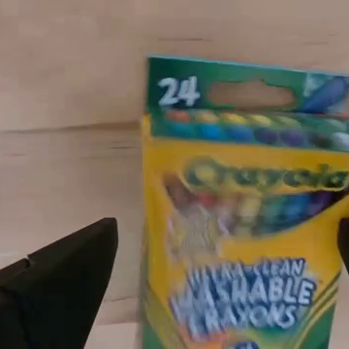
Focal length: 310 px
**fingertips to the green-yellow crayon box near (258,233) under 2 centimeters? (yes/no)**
Yes.

